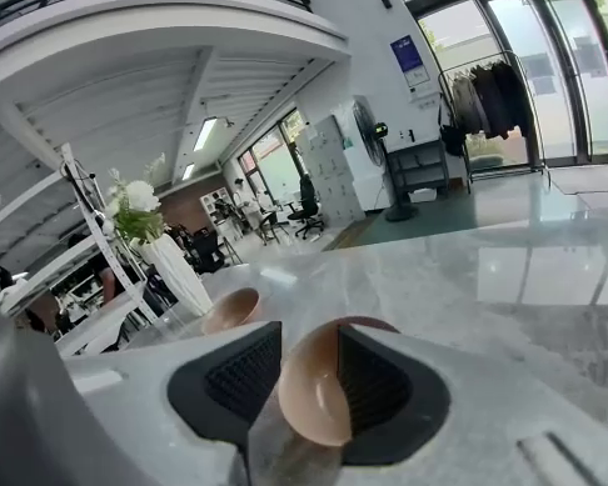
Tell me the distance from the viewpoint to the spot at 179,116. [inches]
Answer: 95.5 in
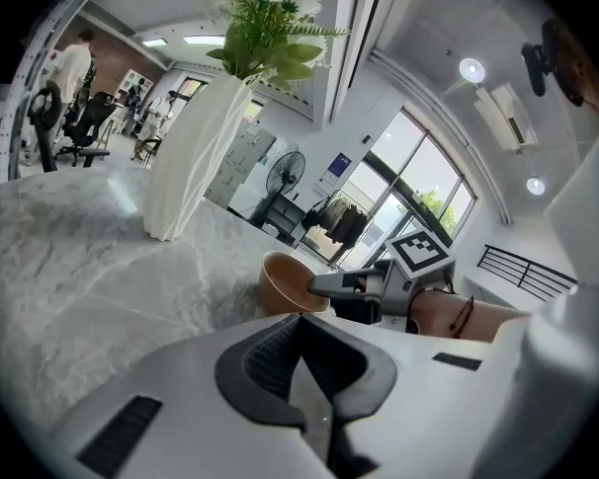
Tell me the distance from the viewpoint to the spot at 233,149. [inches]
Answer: 100.7 in
